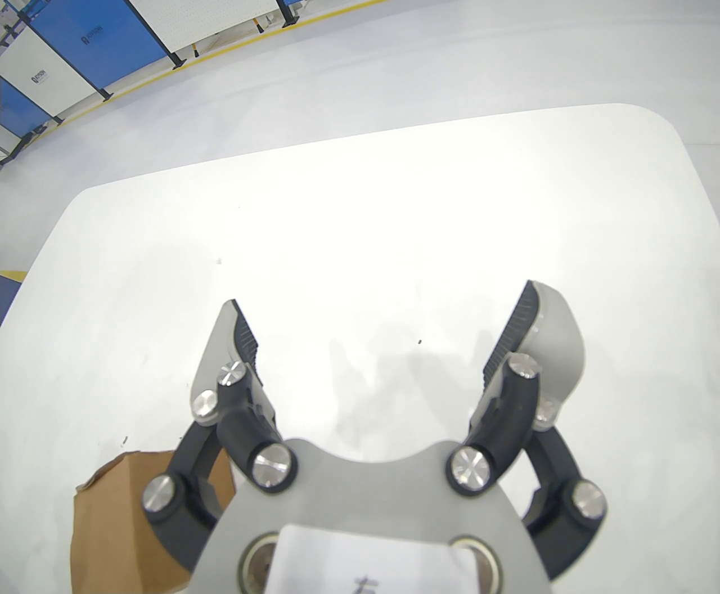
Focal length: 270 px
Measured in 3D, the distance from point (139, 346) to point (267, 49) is three hundred ten centimetres.
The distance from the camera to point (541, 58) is one hundred thirty-one centimetres.
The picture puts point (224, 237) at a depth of thirty-four centimetres.
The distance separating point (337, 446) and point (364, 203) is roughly twenty-three centimetres.
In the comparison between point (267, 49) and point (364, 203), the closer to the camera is point (364, 203).
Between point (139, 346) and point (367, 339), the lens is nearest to point (367, 339).
